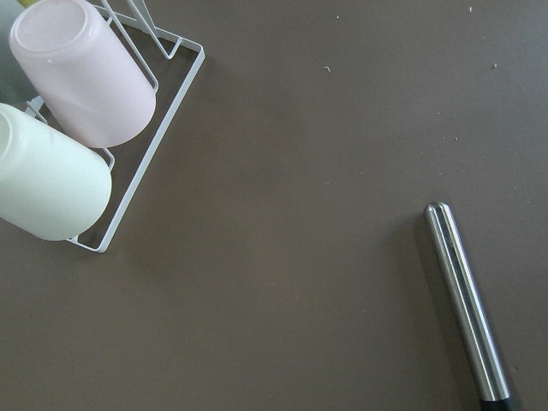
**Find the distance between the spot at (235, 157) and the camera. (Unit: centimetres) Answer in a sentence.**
The distance from the camera to the spot at (235, 157) is 39 cm.

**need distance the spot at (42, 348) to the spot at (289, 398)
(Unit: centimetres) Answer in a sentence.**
The distance from the spot at (42, 348) to the spot at (289, 398) is 22 cm.

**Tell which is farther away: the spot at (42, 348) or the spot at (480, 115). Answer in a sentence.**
Between the spot at (42, 348) and the spot at (480, 115), the more distant from the lens is the spot at (480, 115).

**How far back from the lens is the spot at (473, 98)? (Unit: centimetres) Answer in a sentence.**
From where the picture was taken, the spot at (473, 98) is about 41 cm away.

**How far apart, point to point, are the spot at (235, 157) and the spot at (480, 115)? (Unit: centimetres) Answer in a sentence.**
A straight line from the spot at (235, 157) to the spot at (480, 115) would be 25 cm long.

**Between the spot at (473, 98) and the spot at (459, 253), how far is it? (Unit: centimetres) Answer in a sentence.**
The Euclidean distance from the spot at (459, 253) to the spot at (473, 98) measures 17 cm.

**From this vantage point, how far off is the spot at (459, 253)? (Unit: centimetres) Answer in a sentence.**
In this image, the depth of the spot at (459, 253) is roughly 35 cm.

